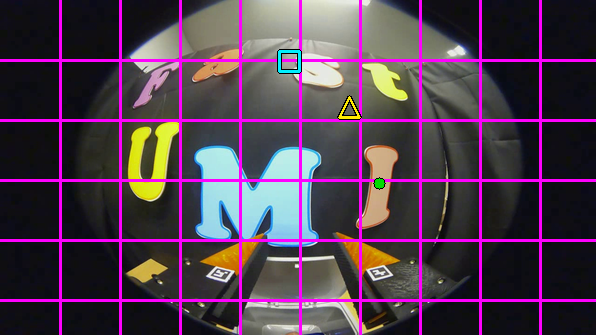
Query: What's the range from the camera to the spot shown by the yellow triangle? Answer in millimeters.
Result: 399 millimeters
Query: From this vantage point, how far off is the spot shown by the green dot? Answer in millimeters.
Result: 398 millimeters
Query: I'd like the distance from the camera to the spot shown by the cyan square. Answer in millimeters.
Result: 397 millimeters
